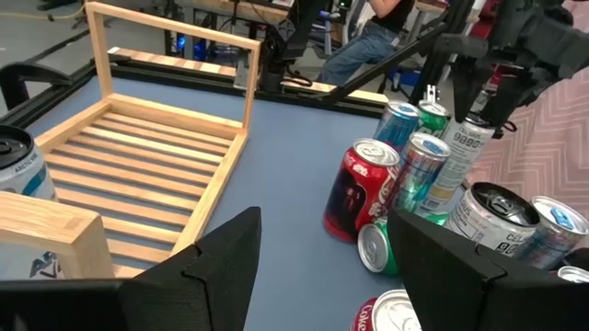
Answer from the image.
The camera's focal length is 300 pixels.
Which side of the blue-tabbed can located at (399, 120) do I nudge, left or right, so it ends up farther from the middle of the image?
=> left
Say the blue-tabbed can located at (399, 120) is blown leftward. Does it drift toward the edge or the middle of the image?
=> the middle
